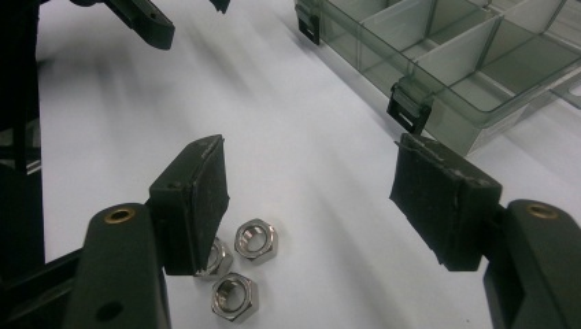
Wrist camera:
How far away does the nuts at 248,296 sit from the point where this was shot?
approx. 5.6 inches
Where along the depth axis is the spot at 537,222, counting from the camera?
approx. 2.5 inches
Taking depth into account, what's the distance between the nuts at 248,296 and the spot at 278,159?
approx. 3.4 inches
